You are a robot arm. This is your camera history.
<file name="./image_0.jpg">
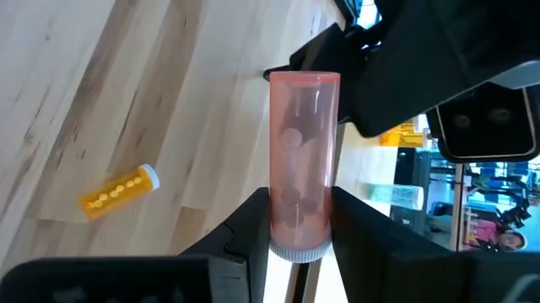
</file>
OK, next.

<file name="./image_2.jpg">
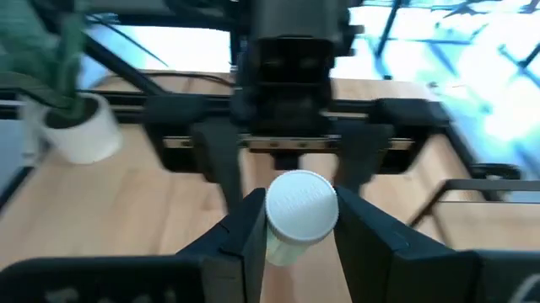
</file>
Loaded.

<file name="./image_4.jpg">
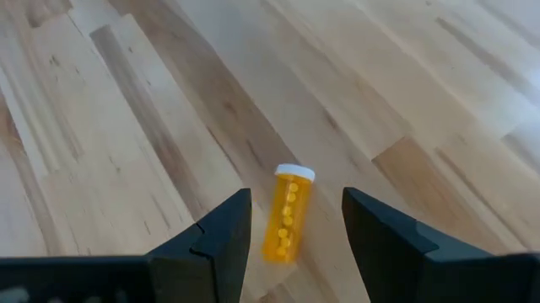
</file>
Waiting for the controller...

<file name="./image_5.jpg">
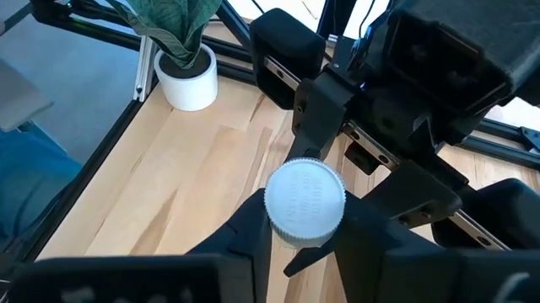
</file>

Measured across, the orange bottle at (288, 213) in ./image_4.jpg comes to 2.4 centimeters.
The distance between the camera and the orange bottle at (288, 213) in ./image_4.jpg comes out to 18.7 centimeters.
